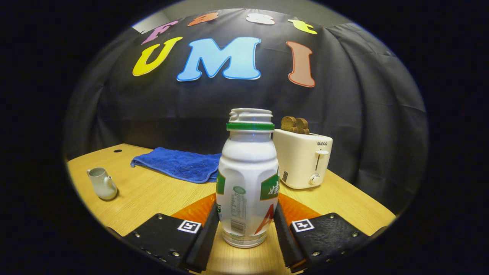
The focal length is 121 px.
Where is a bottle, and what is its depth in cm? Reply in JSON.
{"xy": [247, 179], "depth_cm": 8.0}
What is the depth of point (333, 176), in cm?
36.6
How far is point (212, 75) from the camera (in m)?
0.423
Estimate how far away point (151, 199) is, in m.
0.177
